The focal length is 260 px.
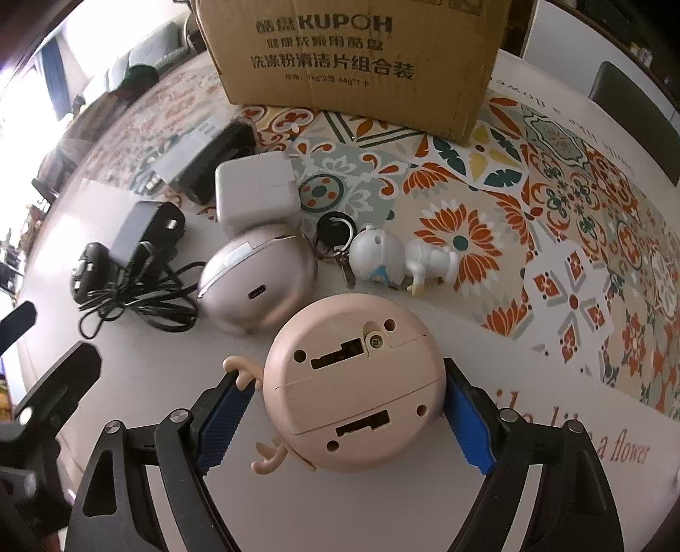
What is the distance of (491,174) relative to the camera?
0.511 ft

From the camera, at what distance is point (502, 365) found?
116 mm

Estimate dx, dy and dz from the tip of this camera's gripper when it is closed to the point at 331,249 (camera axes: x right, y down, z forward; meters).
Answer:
(-0.008, -0.059, 0.011)

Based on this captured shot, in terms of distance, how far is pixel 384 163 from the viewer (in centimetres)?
16.2

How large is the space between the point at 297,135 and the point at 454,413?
0.689 feet

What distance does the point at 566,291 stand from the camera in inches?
4.89

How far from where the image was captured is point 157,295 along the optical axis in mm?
127

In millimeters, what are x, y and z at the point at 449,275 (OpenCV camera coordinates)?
(47, -8, 112)

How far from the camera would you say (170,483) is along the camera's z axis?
4.0cm

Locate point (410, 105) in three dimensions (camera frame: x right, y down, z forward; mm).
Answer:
(47, -132, 146)

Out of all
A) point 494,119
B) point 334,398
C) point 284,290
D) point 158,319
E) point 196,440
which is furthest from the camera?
point 494,119

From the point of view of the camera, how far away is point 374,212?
149mm

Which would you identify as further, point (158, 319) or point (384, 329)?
point (158, 319)

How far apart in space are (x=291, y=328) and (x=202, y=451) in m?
0.052

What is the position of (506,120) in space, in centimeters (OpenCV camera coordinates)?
(16.2, -17.1, 18.0)

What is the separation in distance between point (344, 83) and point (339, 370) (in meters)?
0.190

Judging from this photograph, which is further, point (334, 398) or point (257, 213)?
point (257, 213)

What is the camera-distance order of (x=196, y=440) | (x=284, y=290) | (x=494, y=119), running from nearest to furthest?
(x=196, y=440), (x=284, y=290), (x=494, y=119)

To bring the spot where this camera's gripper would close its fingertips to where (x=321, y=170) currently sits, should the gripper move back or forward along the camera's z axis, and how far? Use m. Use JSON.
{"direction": "forward", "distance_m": 0.034}

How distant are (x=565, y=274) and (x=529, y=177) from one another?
84 mm

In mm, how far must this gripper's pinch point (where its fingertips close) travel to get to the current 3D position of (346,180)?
113

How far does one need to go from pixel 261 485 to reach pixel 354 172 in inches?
7.69

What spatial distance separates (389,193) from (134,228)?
0.558 ft

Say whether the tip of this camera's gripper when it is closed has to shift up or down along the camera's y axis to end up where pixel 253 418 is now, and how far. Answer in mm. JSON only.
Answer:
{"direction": "down", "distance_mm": 27}

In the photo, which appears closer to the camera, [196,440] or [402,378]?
[196,440]

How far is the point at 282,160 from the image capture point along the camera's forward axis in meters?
0.127

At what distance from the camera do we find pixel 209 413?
0.072m
